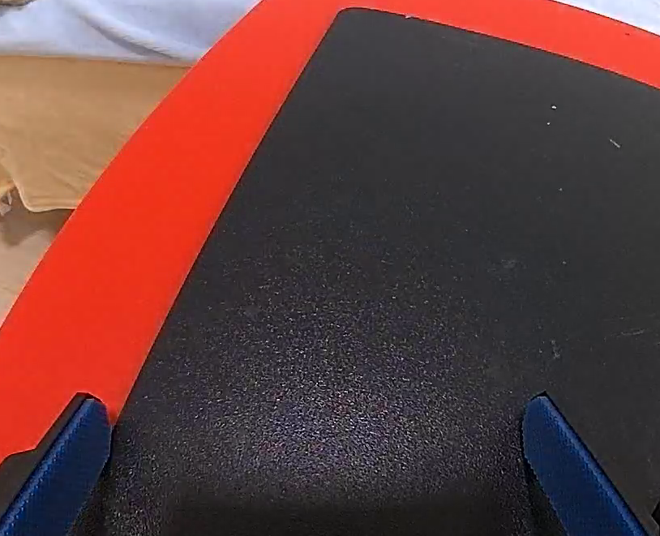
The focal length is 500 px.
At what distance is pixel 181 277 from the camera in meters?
0.14

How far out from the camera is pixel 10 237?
0.74m

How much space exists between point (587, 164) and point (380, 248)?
0.09m

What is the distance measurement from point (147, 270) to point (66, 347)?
33 millimetres

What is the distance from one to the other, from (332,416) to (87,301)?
0.251ft

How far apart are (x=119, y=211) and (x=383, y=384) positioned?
0.10 meters

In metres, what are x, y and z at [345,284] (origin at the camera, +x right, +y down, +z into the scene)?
(0.004, 0.004, 0.136)

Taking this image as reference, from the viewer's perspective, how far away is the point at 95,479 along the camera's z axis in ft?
0.32

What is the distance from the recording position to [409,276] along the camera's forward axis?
13.7 cm

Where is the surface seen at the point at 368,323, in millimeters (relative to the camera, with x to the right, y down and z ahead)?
(10, 14, 129)

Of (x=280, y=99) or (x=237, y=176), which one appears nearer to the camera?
(x=237, y=176)

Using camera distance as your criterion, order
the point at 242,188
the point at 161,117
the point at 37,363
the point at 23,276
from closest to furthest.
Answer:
1. the point at 37,363
2. the point at 242,188
3. the point at 161,117
4. the point at 23,276

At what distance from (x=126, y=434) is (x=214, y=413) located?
0.02 m

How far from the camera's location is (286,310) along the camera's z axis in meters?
0.13

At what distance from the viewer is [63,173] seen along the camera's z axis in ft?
1.74

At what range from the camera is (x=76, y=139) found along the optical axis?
475 mm

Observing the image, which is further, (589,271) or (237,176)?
(237,176)

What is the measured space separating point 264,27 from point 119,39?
0.20m

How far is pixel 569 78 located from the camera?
0.658 ft

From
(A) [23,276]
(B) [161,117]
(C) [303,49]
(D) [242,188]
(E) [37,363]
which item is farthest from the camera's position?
(A) [23,276]

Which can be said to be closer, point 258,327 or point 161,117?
point 258,327

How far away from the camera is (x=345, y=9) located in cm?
22.9

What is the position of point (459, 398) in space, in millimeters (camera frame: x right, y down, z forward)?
(32, 32, 117)
